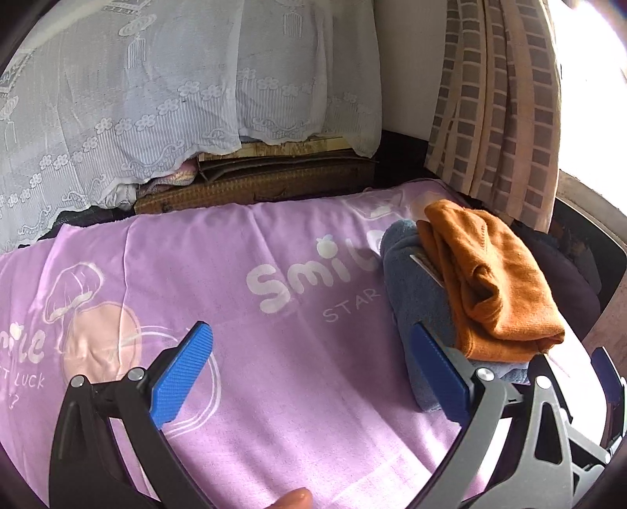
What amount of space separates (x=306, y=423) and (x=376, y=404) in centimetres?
6.6

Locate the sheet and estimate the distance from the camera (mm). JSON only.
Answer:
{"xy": [243, 352], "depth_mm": 218}

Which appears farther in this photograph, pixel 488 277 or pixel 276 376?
pixel 276 376

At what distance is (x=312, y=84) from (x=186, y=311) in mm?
582

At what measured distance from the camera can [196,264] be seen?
30.4 cm

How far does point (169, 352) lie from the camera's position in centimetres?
7.9

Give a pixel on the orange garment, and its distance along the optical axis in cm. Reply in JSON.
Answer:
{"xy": [489, 282], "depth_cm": 14.3}

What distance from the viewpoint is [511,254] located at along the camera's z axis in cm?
19.8

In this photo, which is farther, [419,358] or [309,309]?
[309,309]

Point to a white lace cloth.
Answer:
[157,98]

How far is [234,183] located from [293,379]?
1.625 feet

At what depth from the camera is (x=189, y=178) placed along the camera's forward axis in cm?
53.6

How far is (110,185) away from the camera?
0.420 meters

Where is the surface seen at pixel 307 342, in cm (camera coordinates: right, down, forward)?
(-0.4, 8.9, 24.0)

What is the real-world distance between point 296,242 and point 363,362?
19.5cm

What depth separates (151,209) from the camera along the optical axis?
481 millimetres

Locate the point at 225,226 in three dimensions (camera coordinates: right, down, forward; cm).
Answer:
(-13.4, -4.7, 36.3)

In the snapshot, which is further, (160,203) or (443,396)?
(160,203)

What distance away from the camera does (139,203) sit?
0.474 metres

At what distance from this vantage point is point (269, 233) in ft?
1.174
